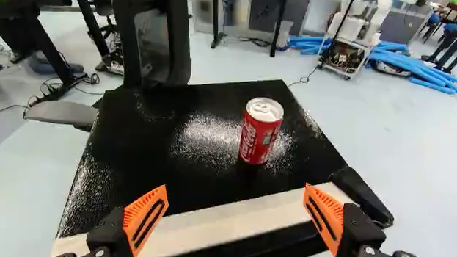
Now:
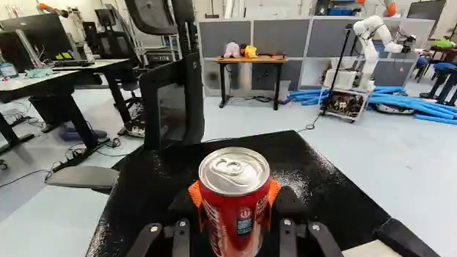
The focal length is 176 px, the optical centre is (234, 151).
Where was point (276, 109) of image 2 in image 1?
[272, 55]
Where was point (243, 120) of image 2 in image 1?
[235, 66]
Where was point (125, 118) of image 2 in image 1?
[102, 51]
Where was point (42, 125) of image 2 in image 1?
[10, 54]
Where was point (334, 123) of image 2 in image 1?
[329, 78]
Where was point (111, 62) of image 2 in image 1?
out of view
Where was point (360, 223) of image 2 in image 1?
[321, 168]
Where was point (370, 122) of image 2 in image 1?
[366, 81]
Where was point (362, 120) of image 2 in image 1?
[358, 78]
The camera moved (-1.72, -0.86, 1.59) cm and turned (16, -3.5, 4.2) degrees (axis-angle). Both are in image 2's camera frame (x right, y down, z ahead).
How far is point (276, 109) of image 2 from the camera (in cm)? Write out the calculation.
In image 1: (272, 55)
Lens distortion: small
Corrected for the turn = (272, 55) rotated by (-16, 3.5, -4.2) degrees = (274, 108)
Disparity in x = 274 - 276 = -2 px, too small to triangulate
Depth by eye ≈ 284.6 cm
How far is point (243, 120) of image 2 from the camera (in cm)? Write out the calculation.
In image 1: (235, 66)
Lens distortion: small
Corrected for the turn = (235, 66) rotated by (-16, 3.5, -4.2) degrees = (241, 120)
Disparity in x = 241 - 243 = -2 px, too small to triangulate
Depth by eye ≈ 253.2 cm
